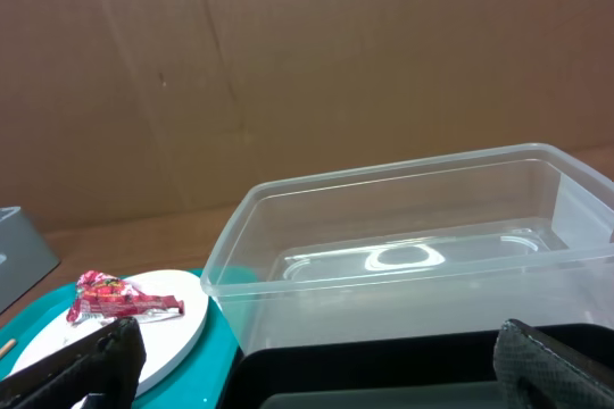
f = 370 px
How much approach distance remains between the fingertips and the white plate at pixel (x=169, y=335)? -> 8.0 in.
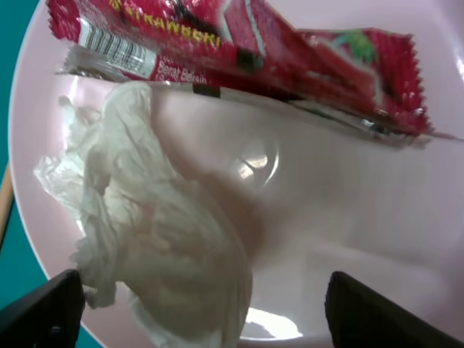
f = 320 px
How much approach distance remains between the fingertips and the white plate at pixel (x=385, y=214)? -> 0.8 in.
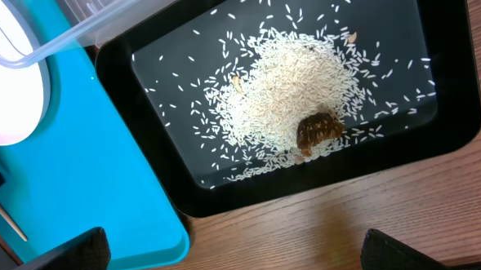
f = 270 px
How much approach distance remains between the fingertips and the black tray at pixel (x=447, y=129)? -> 5.2 in.
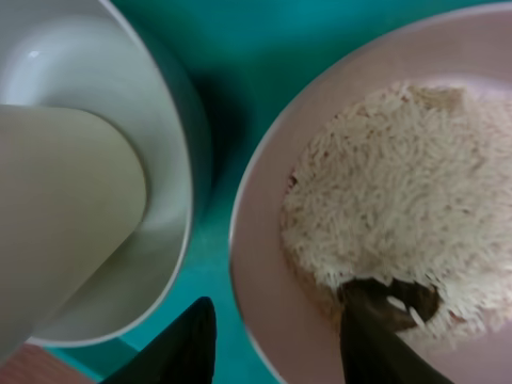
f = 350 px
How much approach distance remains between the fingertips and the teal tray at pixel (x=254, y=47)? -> 2.3 in.
